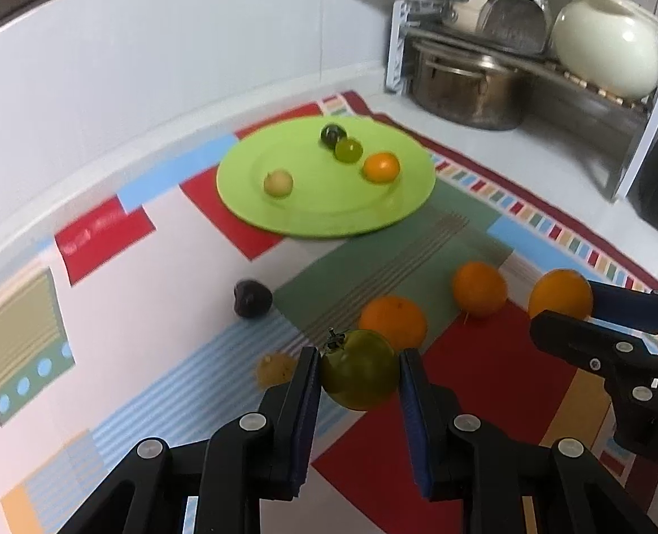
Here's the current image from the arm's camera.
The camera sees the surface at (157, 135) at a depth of 341 millimetres.
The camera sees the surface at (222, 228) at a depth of 308 millimetres.
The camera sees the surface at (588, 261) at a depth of 272 millimetres.
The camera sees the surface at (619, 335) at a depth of 97 millimetres.
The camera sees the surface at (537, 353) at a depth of 214 millimetres.
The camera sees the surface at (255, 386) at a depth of 209 millimetres.
